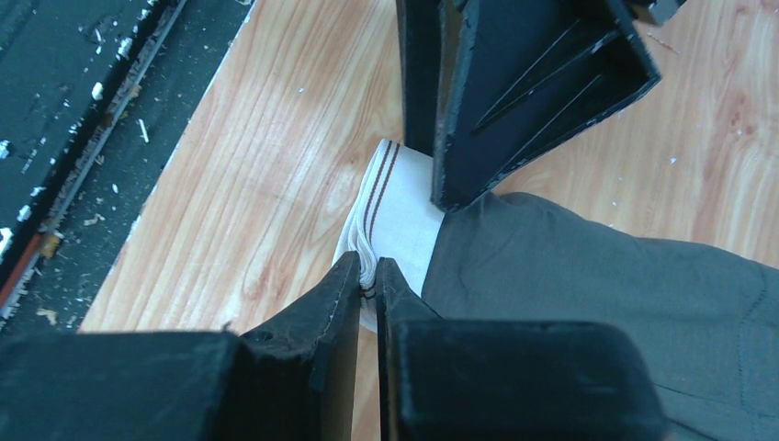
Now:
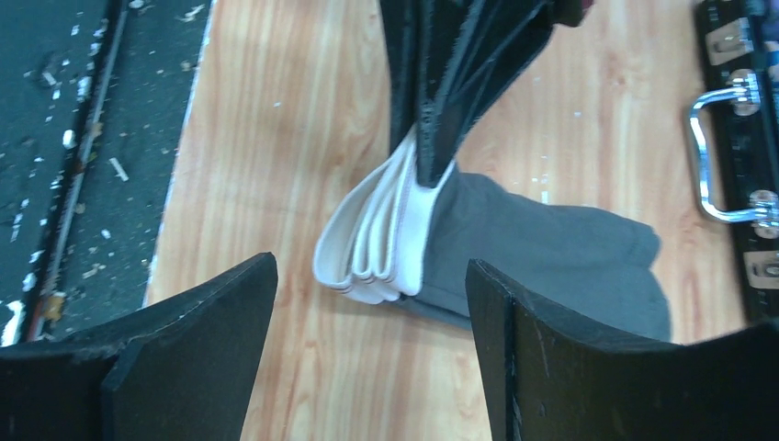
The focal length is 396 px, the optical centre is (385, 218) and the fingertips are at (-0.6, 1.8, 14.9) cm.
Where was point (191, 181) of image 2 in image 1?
[194, 150]
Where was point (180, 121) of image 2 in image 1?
[203, 92]
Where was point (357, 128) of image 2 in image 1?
[383, 128]
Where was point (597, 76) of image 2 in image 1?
[712, 119]
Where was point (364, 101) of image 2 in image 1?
[396, 101]
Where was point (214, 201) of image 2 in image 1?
[211, 174]
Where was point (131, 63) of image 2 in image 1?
[183, 36]
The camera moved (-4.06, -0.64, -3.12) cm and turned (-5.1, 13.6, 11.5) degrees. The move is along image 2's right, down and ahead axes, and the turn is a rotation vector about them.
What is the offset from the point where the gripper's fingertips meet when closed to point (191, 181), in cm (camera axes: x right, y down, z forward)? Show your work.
Same point in image 1: (194, 150)
Lens distortion: small
Without the rotation = (194, 150) rotated by (5.1, -13.6, -11.5) degrees = (40, 156)
Parallax in x = 40 - 191 = -151 px
Pixels from centre = 40 - 385 = -345 px
Depth = (focal length * move right - pixels from centre * move ahead) / parallax = (396 * (-4.06) - (-345) * (-3.12)) / (-151) = (-1607.76 - 1076.4) / (-151) = -2684.16 / (-151) = 17.8 cm
Right of the camera = (x - centre x) * depth / focal length = (191 - 385) * 17.8 / 396 = -8.7 cm
Down from the camera = (y - centre y) * depth / focal length = (181 - 218) * 17.8 / 396 = -1.7 cm
From the fingertips = (right, down, depth) - fingertips = (-8.7, -1.7, 17.8) - (-0.6, 1.8, 14.9) = (-8.1, -3.5, 2.9) cm
Between the fingers? no
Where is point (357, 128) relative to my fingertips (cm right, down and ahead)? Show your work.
Same point in image 1: (383, 128)
Lens distortion: small
Without the rotation = (383, 128) rotated by (5.1, -13.6, -11.5) degrees = (263, 98)
Parallax in x = 263 - 357 = -94 px
Pixels from centre = 263 - 385 = -122 px
Depth = (focal length * move right - pixels from centre * move ahead) / parallax = (396 * (-4.06) - (-122) * (-3.12)) / (-94) = (-1607.76 - 380.64) / (-94) = -1988.4 / (-94) = 21.2 cm
Right of the camera = (x - centre x) * depth / focal length = (357 - 385) * 21.2 / 396 = -1.5 cm
Down from the camera = (y - centre y) * depth / focal length = (128 - 218) * 21.2 / 396 = -4.8 cm
From the fingertips = (right, down, depth) - fingertips = (-1.5, -4.8, 21.2) - (-0.6, 1.8, 14.9) = (-0.9, -6.6, 6.3) cm
Between the fingers? no
